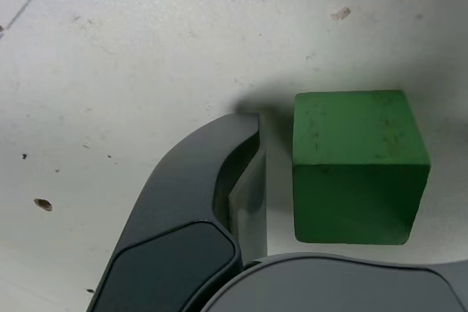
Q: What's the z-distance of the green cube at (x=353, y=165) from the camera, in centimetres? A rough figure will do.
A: The estimated depth of the green cube at (x=353, y=165) from the camera is 10 centimetres.
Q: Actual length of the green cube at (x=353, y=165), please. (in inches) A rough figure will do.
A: The overall length of the green cube at (x=353, y=165) works out to 2 inches.
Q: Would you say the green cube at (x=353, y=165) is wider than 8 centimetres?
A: No.
